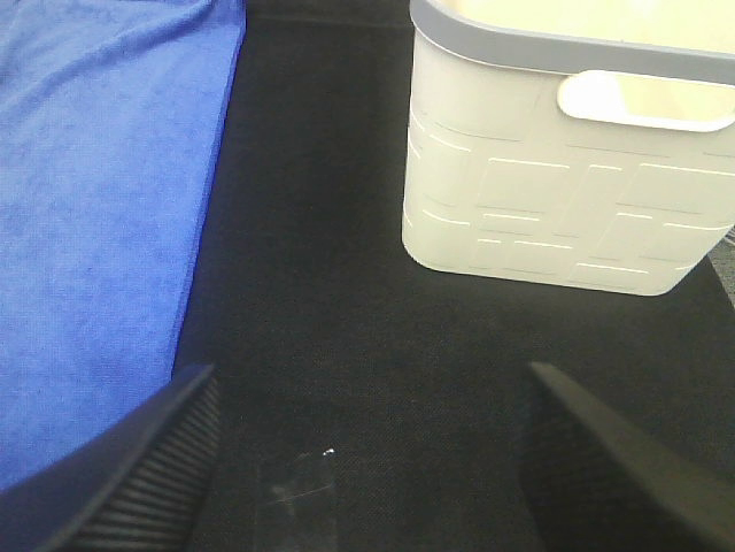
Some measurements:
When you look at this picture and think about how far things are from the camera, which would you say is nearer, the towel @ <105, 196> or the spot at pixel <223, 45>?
The towel @ <105, 196>.
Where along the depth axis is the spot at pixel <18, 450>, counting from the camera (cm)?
Approximately 34.0 cm.
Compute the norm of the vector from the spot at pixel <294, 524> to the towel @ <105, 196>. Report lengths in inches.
Approximately 11.8 in.
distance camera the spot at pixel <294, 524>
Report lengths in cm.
Approximately 32.6 cm.
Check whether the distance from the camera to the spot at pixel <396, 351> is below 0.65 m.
Yes.
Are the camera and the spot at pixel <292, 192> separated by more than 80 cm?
No.
